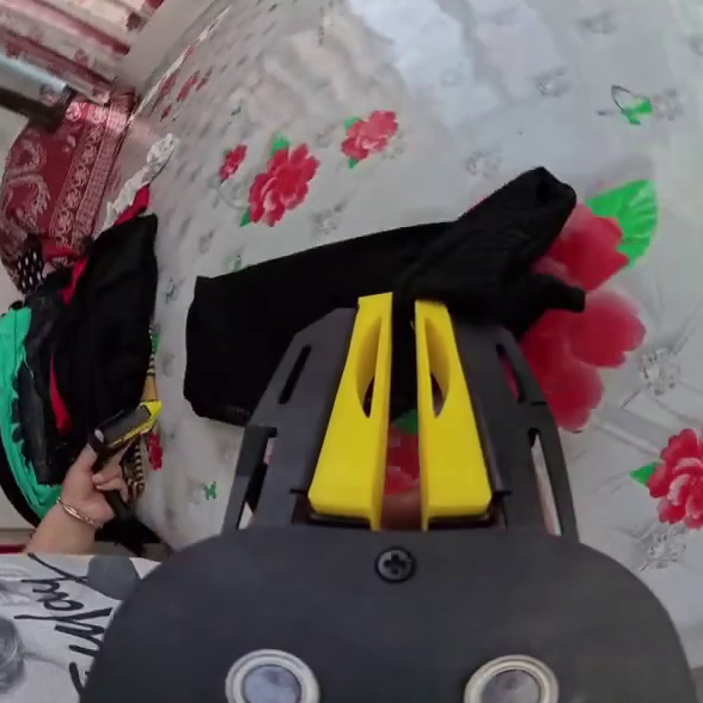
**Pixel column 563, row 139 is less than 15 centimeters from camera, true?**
no

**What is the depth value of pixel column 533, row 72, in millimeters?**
285 millimeters

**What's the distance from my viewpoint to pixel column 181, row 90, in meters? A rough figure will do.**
1.13 meters

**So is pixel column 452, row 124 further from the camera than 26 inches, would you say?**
no

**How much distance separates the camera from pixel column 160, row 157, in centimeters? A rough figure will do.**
97 centimeters

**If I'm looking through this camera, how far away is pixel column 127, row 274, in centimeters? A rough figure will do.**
78 centimeters

